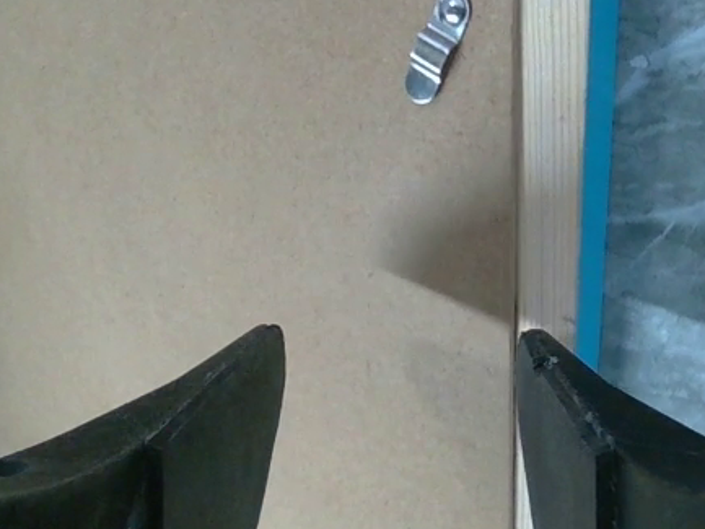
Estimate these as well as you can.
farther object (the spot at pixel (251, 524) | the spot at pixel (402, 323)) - The spot at pixel (402, 323)
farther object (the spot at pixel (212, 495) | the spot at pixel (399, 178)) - The spot at pixel (399, 178)
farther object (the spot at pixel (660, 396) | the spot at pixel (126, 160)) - The spot at pixel (126, 160)
